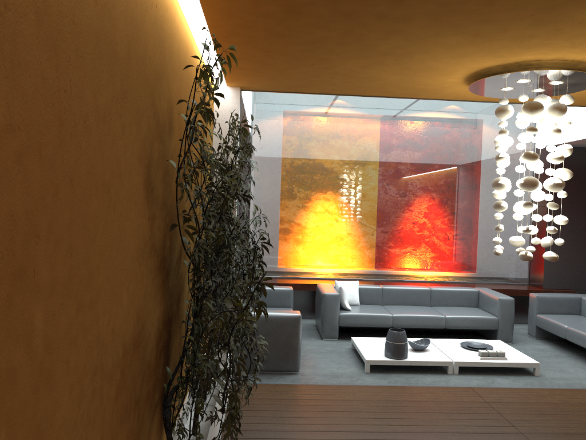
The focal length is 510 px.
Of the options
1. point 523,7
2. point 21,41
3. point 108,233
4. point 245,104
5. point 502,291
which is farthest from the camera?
point 502,291

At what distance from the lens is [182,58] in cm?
314

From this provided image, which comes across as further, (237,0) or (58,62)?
(237,0)

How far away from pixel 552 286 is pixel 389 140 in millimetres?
3670

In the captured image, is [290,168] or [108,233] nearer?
[108,233]

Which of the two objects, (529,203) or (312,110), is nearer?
(529,203)

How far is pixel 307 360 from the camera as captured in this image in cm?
610

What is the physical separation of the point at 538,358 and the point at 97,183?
6461 millimetres

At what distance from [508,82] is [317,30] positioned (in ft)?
6.03

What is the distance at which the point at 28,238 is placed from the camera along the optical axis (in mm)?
1169

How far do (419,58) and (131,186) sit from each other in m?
2.66

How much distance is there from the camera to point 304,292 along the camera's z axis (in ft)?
27.3

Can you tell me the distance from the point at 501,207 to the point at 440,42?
1.49 meters

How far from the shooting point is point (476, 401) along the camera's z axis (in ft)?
16.2

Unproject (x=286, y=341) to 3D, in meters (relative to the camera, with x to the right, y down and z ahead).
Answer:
(-0.07, 1.32, 5.54)

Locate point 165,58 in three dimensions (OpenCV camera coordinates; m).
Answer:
(-0.66, -0.83, 2.62)

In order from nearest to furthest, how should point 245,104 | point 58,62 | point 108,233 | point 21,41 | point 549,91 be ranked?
1. point 21,41
2. point 58,62
3. point 108,233
4. point 549,91
5. point 245,104

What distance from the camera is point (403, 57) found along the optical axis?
3835 mm

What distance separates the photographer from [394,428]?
14.0ft

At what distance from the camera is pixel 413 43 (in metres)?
3.52

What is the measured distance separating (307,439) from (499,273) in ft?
20.1

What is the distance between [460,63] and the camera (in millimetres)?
3947

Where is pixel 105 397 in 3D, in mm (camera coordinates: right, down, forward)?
(-662, 628, 1793)
